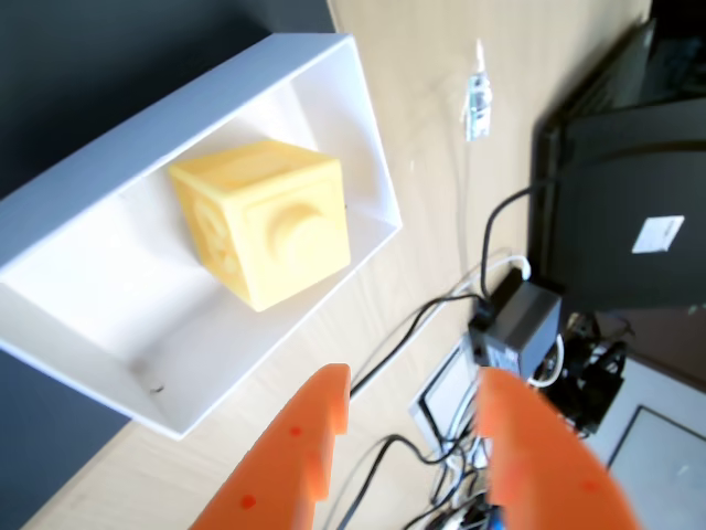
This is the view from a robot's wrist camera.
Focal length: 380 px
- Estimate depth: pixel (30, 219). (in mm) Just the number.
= 127
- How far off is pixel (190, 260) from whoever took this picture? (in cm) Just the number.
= 21.1
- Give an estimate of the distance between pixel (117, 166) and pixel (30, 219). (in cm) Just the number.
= 3.3
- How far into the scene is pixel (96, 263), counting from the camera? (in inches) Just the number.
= 7.1
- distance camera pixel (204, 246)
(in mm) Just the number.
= 192
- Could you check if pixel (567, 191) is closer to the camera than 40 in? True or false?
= True.
